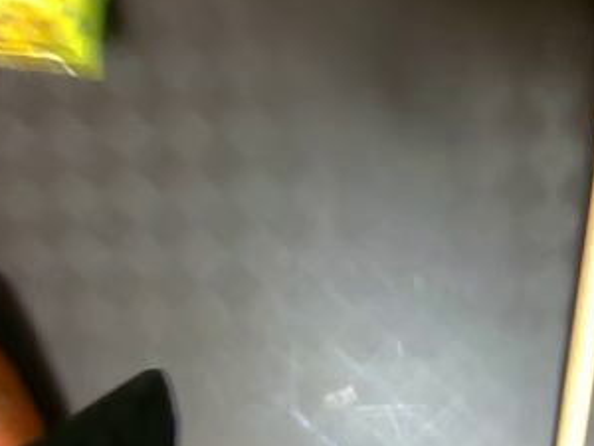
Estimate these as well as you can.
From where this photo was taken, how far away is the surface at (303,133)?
6.8 inches.
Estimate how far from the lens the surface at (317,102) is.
6.7 inches.
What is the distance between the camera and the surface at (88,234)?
7.8 inches.
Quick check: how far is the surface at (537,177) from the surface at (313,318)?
2.9 inches.
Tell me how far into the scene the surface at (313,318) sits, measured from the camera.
7.3 inches.
